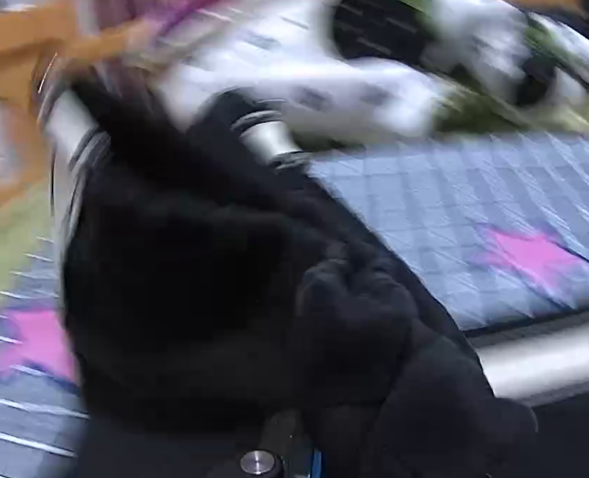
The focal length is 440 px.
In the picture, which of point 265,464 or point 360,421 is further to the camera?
point 360,421

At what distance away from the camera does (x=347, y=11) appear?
564mm

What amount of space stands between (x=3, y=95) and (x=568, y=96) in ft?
3.398

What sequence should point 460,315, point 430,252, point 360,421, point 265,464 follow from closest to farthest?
1. point 265,464
2. point 360,421
3. point 460,315
4. point 430,252

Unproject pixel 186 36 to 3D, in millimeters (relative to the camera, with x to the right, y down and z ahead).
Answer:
(-171, -309, 605)

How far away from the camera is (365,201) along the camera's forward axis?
483 millimetres

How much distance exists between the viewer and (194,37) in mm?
610

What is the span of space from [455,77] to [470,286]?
0.402 metres

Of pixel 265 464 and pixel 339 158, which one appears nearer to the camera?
pixel 265 464

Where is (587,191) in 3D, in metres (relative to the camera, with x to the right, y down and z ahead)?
(0.337, -0.061, 0.425)

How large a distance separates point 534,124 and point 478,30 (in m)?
0.185

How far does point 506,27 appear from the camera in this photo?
51.3cm

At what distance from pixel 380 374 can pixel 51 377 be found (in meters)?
0.335

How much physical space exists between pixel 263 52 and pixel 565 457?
1.891 ft

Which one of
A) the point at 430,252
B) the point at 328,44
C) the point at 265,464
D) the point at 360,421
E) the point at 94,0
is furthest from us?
the point at 94,0

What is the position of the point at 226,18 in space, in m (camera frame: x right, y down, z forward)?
(-0.113, -0.346, 0.620)

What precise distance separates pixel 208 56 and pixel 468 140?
39.7 centimetres

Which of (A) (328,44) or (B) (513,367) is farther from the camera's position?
(A) (328,44)

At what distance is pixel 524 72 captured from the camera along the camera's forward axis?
53.4 cm

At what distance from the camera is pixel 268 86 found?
0.564m

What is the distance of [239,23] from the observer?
0.628 metres

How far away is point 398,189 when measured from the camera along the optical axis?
19.36 inches

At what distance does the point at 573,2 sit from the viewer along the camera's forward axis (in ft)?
2.774
